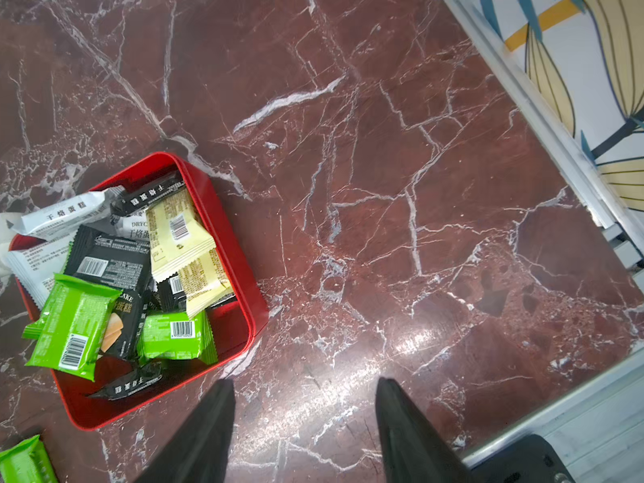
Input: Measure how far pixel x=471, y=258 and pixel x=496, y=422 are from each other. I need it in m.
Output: Approx. 0.149 m
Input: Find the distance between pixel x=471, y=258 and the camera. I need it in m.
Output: Approx. 0.282 m
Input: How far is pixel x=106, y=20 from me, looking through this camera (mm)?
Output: Approx. 297 mm
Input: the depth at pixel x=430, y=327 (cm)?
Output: Approx. 28.1 cm
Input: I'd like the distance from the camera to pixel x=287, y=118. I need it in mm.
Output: Approx. 289 mm
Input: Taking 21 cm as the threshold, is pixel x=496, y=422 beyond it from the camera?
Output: Yes
